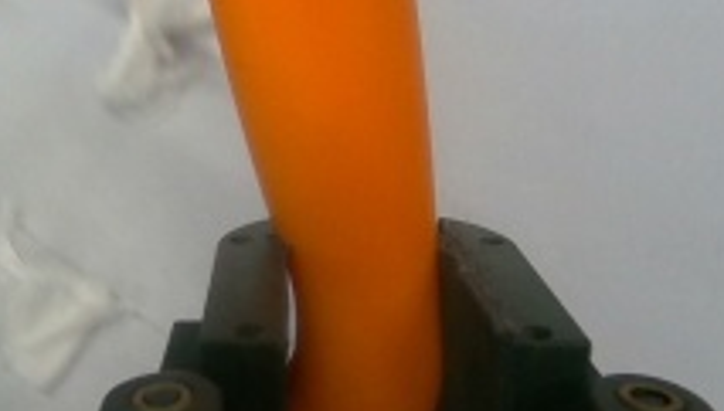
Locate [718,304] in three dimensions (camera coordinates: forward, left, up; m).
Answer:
(0.182, -0.084, -0.024)

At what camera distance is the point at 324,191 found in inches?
3.57

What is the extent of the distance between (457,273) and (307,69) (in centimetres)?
3.1

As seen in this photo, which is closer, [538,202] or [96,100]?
[538,202]

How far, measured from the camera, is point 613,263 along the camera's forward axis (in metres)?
0.188

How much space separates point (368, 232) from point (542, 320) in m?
0.024

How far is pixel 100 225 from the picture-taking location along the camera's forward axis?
0.211 metres

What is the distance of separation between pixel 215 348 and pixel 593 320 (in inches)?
5.23

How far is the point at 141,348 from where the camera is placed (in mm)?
199

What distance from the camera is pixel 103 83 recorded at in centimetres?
22.3

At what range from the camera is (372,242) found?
0.093 metres

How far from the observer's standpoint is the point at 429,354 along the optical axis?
0.334 ft

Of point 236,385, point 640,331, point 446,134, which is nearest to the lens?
point 236,385

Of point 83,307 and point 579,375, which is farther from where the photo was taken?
point 83,307

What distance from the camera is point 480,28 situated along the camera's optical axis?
0.690 ft

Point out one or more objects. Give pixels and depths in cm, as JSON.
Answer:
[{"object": "orange handle", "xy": [334, 140], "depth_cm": 8.9}]

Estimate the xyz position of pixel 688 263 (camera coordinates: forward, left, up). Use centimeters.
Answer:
(18.6, -7.8, -1.4)
